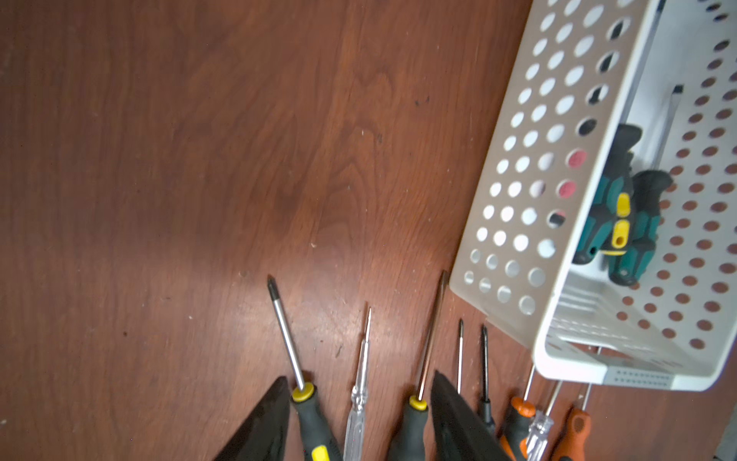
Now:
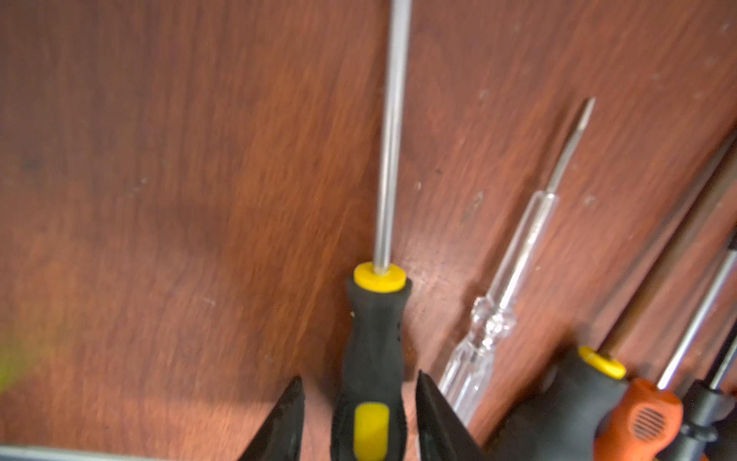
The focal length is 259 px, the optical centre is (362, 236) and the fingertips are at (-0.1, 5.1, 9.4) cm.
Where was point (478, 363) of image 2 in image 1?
[358, 419]
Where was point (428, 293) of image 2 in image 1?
[329, 391]
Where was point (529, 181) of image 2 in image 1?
[361, 335]
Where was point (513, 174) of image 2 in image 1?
[352, 335]
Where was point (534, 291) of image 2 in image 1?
[379, 377]
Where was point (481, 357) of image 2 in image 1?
[359, 416]
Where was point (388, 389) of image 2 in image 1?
[323, 439]
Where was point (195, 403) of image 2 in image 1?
out of view
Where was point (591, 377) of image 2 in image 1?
[412, 412]
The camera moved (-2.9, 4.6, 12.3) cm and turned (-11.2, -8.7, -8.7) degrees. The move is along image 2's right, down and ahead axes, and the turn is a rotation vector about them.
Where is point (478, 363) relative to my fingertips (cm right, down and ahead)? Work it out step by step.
Match in image 1: (358, 419)
Lens distortion: small
With the camera's turn undone = (358, 419) rotated by (11.2, 8.7, 8.7) degrees = (375, 352)
Parallax in x = 375 - 478 = -103 px
Pixels from centre = 375 - 362 = 13 px
Depth = (focal length * move right - pixels from centre * move ahead) / parallax = (259 * (-2.9) - 13 * 12.3) / (-103) = (-751.1 - 159.9) / (-103) = -911 / (-103) = 8.8 cm
Right of the camera ~ 4.0 cm
Down from the camera ~ 4.1 cm
Offset = (right, down, depth) - fingertips = (4.0, 4.1, 8.8) - (-0.1, 5.1, 9.4) = (4.1, -1.0, -0.6) cm
Between the fingers? maybe
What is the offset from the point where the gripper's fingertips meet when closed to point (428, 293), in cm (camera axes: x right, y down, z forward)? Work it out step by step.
Match in image 1: (329, 391)
Lens distortion: small
With the camera's turn undone = (329, 391) rotated by (11.2, 8.7, 8.7) degrees = (352, 324)
Parallax in x = 352 - 428 = -76 px
Pixels from centre = 352 - 362 = -10 px
Depth = (focal length * move right - pixels from centre * move ahead) / parallax = (259 * (-2.9) - (-10) * 12.3) / (-76) = (-751.1 - (-123)) / (-76) = -628.1 / (-76) = 8.3 cm
Right of the camera = (x - centre x) * depth / focal length = (428 - 362) * 8.3 / 259 = 2.1 cm
Down from the camera = (y - centre y) * depth / focal length = (293 - 236) * 8.3 / 259 = 1.8 cm
Offset = (right, down, depth) - fingertips = (2.1, 1.8, 8.3) - (-0.1, 5.1, 9.4) = (2.2, -3.3, -1.1) cm
Between the fingers? no
